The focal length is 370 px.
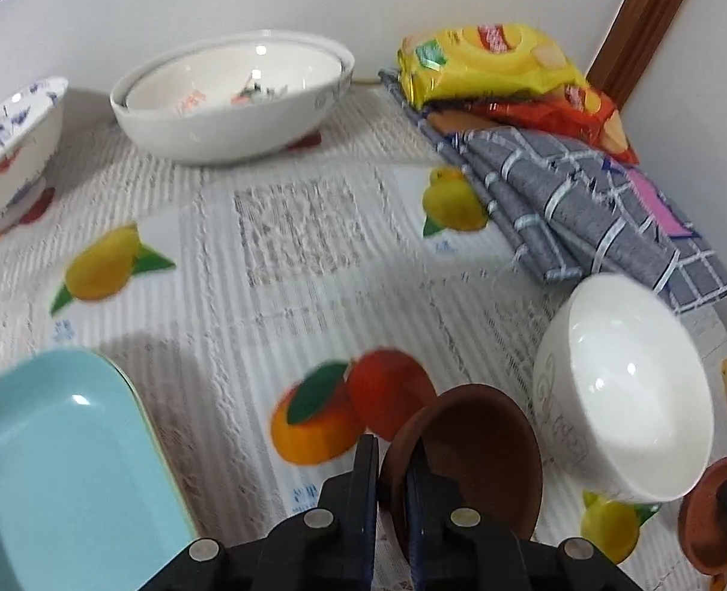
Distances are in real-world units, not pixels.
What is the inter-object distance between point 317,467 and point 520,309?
0.506 feet

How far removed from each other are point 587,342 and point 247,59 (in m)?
0.37

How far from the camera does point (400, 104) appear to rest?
1.170ft

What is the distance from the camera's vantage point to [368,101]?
1.150 ft

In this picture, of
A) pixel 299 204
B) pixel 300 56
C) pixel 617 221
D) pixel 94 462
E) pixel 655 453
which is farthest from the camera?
pixel 300 56

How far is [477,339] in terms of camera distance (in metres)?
0.20

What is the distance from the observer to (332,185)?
0.26 m

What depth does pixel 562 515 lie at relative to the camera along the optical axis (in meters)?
0.15

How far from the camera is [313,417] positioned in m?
0.17

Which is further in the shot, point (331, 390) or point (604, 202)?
point (604, 202)

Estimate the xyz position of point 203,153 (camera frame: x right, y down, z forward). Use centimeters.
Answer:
(-11.0, -10.1, 22.5)

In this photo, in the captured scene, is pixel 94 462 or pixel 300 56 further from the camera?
pixel 300 56

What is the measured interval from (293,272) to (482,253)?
4.97 inches

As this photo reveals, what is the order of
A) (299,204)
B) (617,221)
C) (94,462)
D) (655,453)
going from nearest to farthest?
(94,462), (655,453), (617,221), (299,204)

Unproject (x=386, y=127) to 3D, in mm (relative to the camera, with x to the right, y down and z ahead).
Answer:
(19, -158, 320)

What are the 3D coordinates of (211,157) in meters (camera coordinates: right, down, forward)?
(-0.106, -0.100, 0.232)

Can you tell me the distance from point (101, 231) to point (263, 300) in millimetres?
142

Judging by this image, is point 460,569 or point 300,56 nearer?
point 460,569

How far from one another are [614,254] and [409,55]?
0.28 metres

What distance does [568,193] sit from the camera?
0.21 meters

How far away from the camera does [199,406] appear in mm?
159

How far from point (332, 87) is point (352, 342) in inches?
6.75

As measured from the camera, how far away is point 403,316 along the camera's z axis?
0.20 metres
